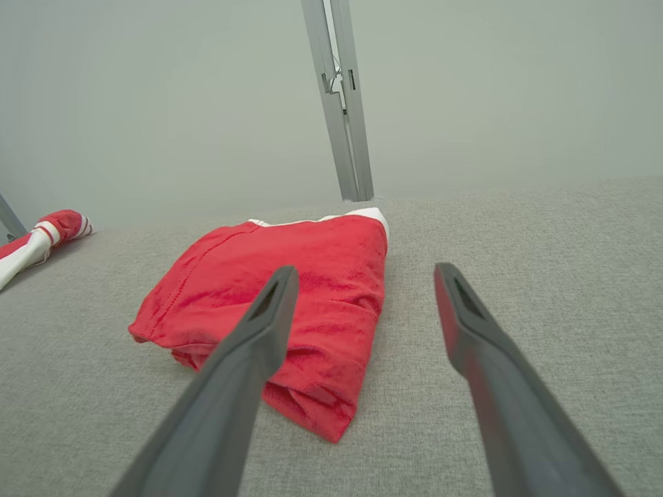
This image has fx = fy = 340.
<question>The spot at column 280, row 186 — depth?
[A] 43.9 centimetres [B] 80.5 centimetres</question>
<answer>[B]</answer>
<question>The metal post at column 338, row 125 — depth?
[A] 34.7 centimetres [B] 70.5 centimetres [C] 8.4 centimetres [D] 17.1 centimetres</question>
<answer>[B]</answer>
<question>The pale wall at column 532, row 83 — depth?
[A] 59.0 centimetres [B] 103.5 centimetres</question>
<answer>[A]</answer>
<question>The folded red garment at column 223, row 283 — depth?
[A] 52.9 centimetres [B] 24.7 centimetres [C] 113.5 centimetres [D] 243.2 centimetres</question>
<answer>[B]</answer>
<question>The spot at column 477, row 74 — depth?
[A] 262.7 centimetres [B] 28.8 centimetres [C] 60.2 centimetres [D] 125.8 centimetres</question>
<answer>[C]</answer>
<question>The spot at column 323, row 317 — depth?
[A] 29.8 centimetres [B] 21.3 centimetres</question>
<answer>[B]</answer>
